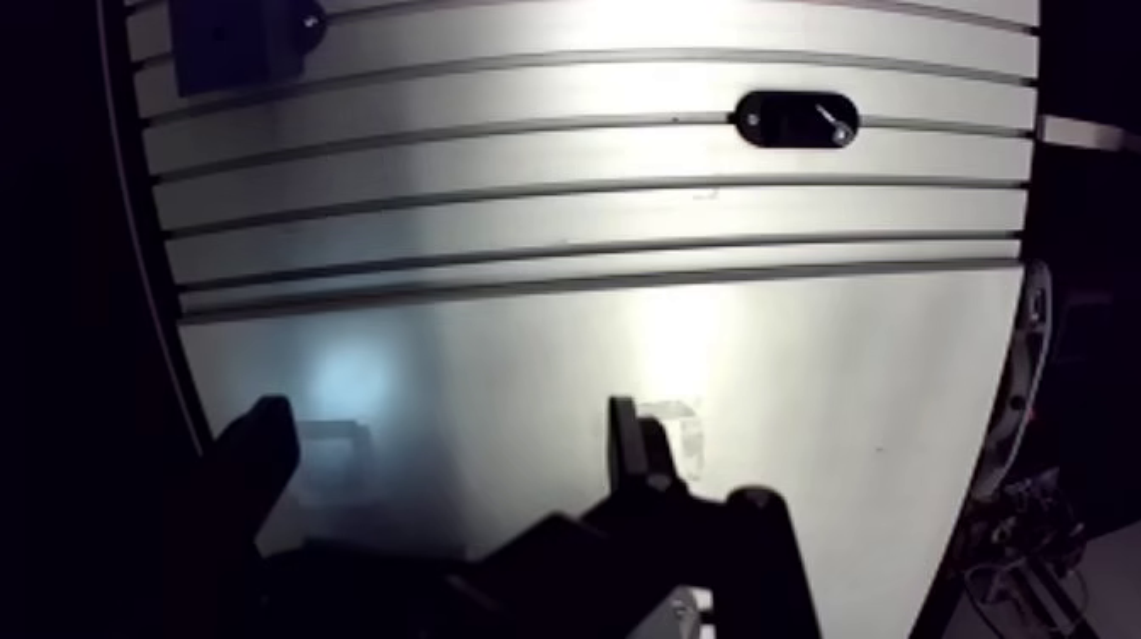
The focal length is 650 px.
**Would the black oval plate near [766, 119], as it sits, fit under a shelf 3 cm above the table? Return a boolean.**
true

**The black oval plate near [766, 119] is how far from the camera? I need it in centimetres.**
About 45.8 cm from the camera.

